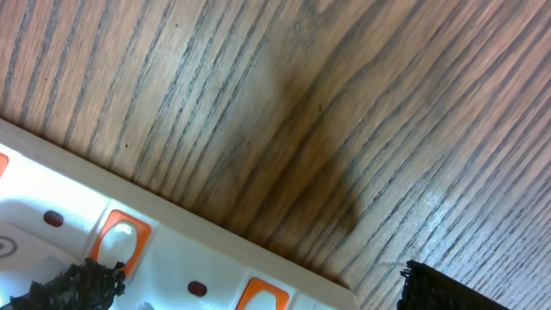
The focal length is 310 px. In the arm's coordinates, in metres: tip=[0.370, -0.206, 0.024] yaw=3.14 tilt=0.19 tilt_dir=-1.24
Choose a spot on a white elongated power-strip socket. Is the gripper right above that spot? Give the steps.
White elongated power-strip socket: pixel (213, 288)
Where the gripper would land: (263, 245)
Gap right in the image ≈ -0.017 m
Gap up in the image ≈ -0.009 m
Image right, in the arm's axes = (cos(yaw), sin(yaw)) = (cos(3.14), sin(3.14)) = (-1.000, 0.002)
Image up, in the arm's axes = (-sin(yaw), cos(yaw)) = (-0.002, -1.000)
Move = gap right × image right + gap up × image up = -0.017 × (-1.000, 0.002) + (-0.009) × (-0.002, -1.000) = (0.017, 0.009) m
Target = tip + move = (0.370, -0.206) + (0.017, 0.009) = (0.387, -0.197) m
Length of the move = √(0.017² + 0.009²) = 0.019 m
Lined up (within 0.02 m)? 0.019 < 0.02, so yes
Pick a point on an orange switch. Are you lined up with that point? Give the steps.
Orange switch: pixel (264, 301)
Where the gripper would land: (263, 245)
Gap right in the image ≈ 0.001 m
Gap up in the image ≈ -0.014 m
Image right, in the arm's axes = (cos(yaw), sin(yaw)) = (cos(3.14), sin(3.14)) = (-1.000, 0.002)
Image up, in the arm's axes = (-sin(yaw), cos(yaw)) = (-0.002, -1.000)
Move = gap right × image right + gap up × image up = 0.001 × (-1.000, 0.002) + (-0.014) × (-0.002, -1.000) = (-0.001, 0.014) m
Target = tip + move = (0.370, -0.206) + (-0.001, 0.014) = (0.369, -0.192) m
Length of the move = √((-0.001)² + 0.014²) = 0.014 m
Lined up (within 0.02 m)? 0.014 < 0.02, so yes
